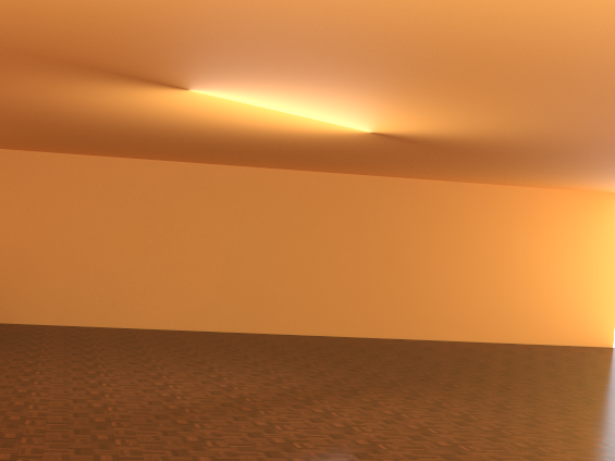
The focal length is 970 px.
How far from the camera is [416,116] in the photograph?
5617 mm

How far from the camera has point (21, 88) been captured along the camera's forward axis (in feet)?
17.3

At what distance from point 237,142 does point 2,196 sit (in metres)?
3.02

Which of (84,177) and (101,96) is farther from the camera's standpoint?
(84,177)

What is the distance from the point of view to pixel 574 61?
3.85 metres

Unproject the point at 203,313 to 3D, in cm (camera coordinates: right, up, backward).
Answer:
(-107, -85, -983)

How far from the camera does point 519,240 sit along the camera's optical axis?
1068 centimetres

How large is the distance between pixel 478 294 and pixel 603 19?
299 inches

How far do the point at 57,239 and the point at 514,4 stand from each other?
7.19 meters

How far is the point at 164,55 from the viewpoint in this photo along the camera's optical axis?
162 inches

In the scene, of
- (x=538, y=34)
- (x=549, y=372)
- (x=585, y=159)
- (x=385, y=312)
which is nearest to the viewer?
(x=538, y=34)

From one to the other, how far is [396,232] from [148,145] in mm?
3245

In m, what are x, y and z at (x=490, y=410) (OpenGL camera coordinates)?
(1.12, -1.11, -5.94)

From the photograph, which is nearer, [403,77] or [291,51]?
[291,51]

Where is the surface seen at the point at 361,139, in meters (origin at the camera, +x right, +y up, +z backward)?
(0.38, 0.64, -6.93)

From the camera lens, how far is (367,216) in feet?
33.7

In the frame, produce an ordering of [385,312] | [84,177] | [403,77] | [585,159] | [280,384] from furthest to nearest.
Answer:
[385,312]
[84,177]
[585,159]
[280,384]
[403,77]

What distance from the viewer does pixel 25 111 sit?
247 inches

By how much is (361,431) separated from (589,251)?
6.60m

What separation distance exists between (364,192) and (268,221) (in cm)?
107

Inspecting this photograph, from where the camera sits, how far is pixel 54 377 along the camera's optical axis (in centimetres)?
608

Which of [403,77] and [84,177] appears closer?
[403,77]

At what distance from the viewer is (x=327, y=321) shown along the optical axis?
1016 centimetres
